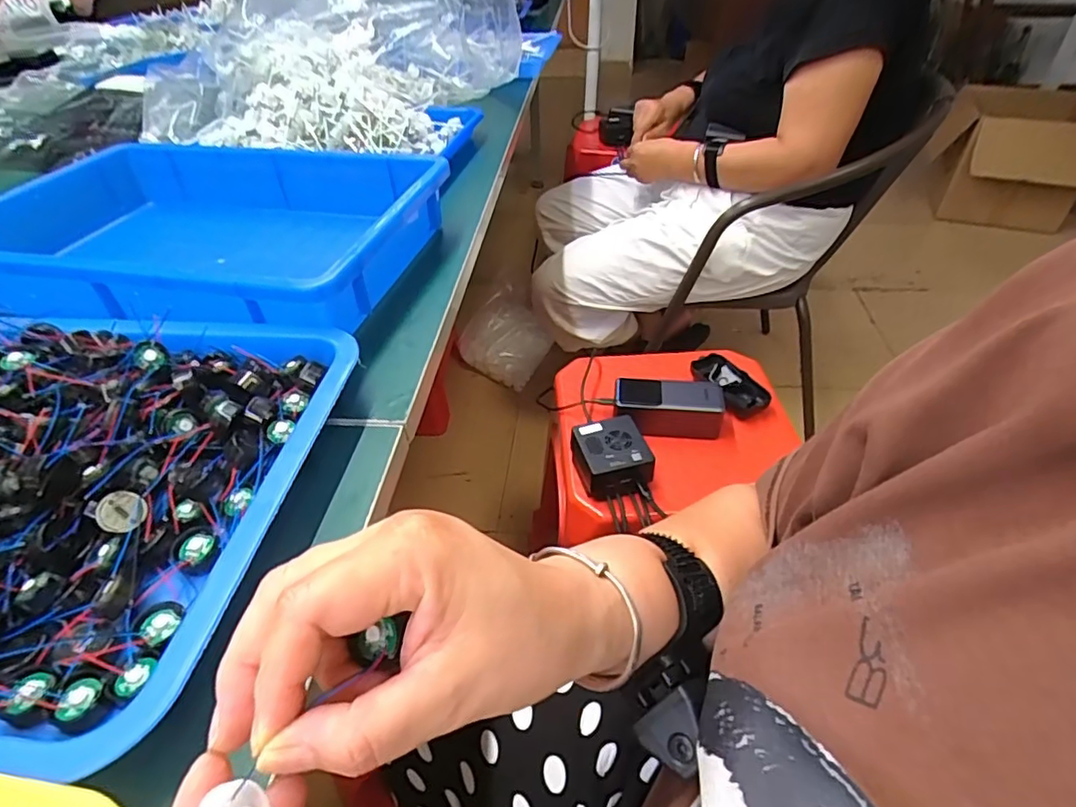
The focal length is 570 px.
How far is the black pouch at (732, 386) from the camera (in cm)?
74.8
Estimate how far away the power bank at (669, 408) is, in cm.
70.4
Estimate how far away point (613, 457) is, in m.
0.62
